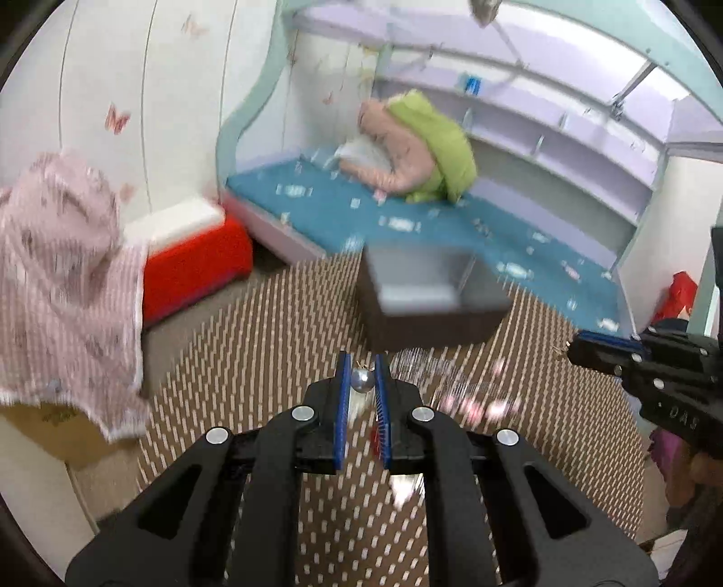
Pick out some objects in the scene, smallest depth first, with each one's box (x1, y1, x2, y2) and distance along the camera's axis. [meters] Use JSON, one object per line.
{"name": "brown open box", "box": [357, 245, 512, 352], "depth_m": 0.233}
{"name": "red storage box", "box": [143, 215, 253, 327], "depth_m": 0.945}
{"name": "blue mattress", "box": [227, 158, 619, 333], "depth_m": 1.090}
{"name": "green pillow", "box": [386, 90, 477, 202], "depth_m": 1.188}
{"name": "pink pillow", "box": [339, 99, 436, 194], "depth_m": 1.194}
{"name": "small blue box", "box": [465, 76, 481, 96], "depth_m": 1.201}

